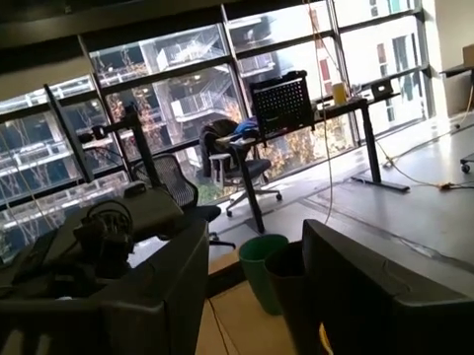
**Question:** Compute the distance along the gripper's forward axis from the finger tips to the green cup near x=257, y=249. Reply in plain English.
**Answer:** I'd say 13.5 inches.

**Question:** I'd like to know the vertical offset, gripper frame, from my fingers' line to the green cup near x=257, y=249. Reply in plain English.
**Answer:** The green cup near x=257, y=249 is 9.2 inches down.

